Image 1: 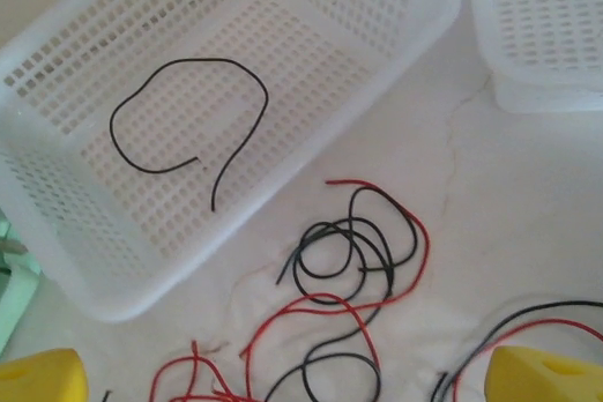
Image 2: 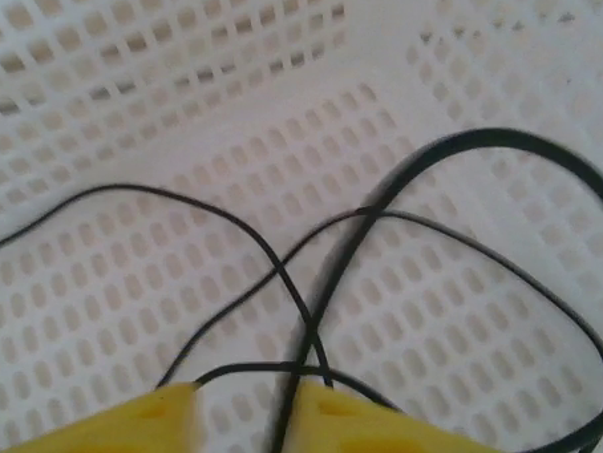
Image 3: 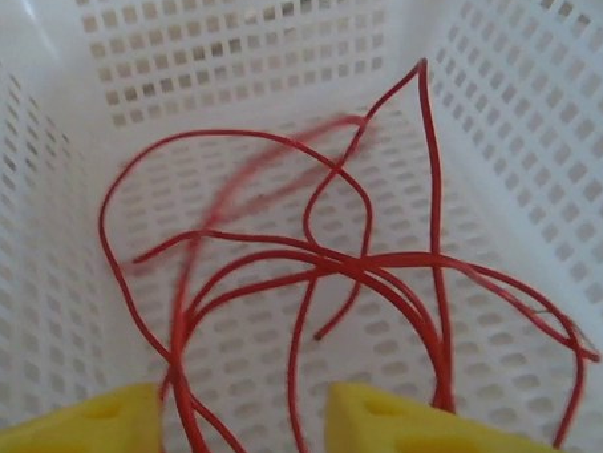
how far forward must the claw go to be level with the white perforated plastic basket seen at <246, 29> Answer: About 23.0 cm
